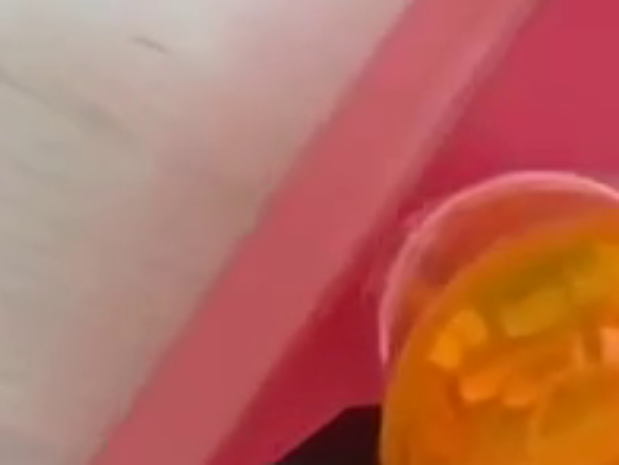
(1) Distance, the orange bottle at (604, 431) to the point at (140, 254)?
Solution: 0.096m.
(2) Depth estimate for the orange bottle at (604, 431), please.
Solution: 0.082m.
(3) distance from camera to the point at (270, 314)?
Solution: 0.157m.
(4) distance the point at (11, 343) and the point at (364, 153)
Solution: 0.060m.
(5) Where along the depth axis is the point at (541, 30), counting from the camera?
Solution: 0.175m.
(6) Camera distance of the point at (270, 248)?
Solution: 0.164m.
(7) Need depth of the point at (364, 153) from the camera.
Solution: 0.161m.
